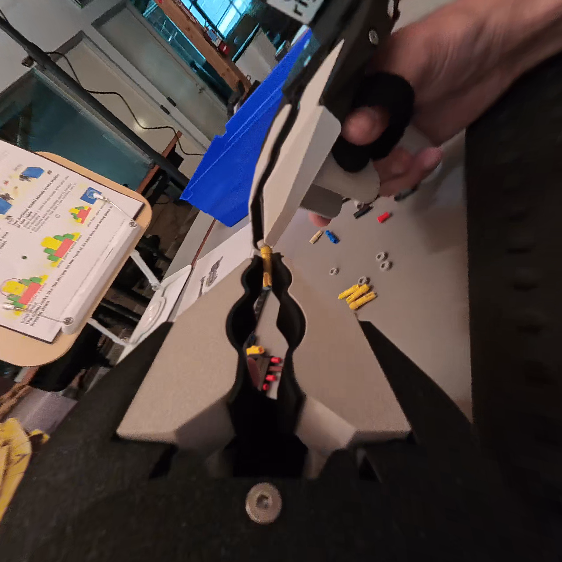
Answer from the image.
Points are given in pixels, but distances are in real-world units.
The straight-line distance between pixel x=319, y=46 and pixel x=545, y=484 is 216 millimetres.
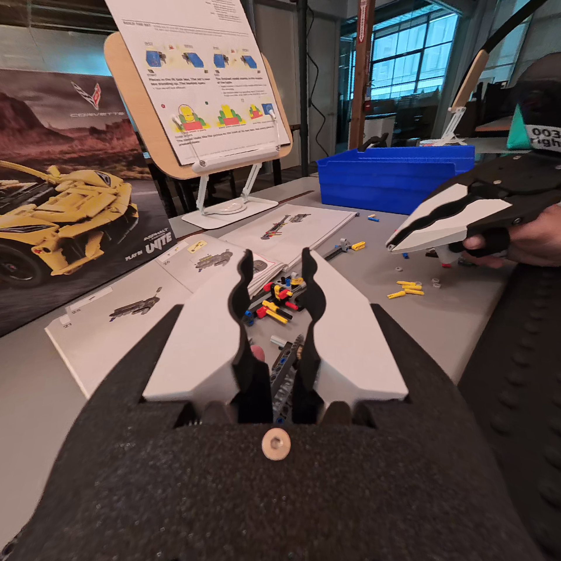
The straight-line distance between pixel x=289, y=231 and pixel x=87, y=38 is 4827 millimetres.
